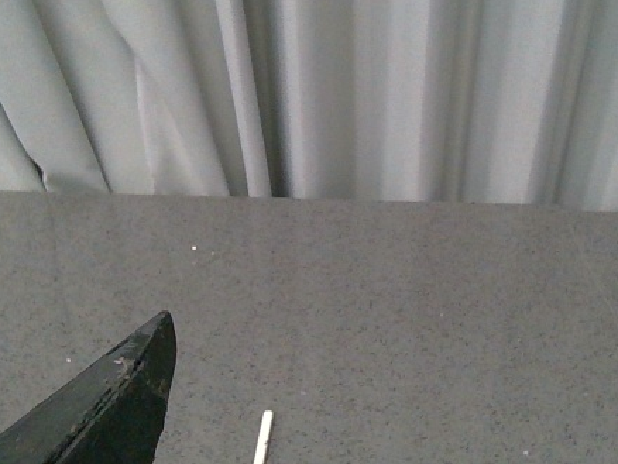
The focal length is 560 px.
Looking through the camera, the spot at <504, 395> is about 17 in away.
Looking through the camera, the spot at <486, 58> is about 25 in away.
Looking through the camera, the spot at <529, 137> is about 25 in away.
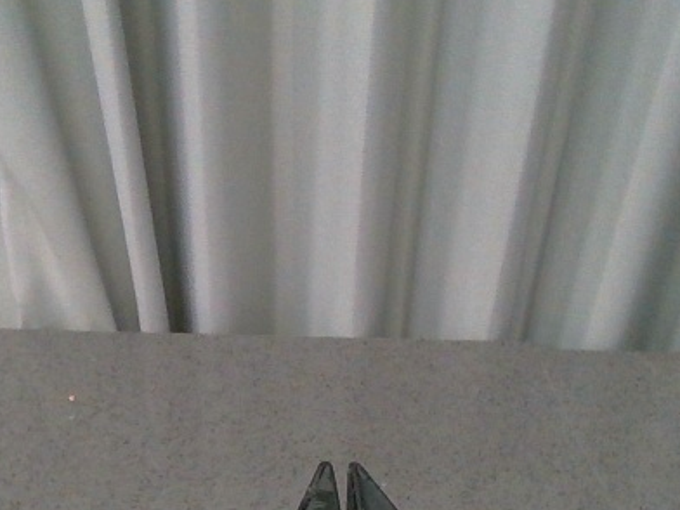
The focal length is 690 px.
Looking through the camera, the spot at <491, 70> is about 24 in away.
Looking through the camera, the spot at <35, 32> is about 22 in away.
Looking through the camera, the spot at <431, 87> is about 25 in away.
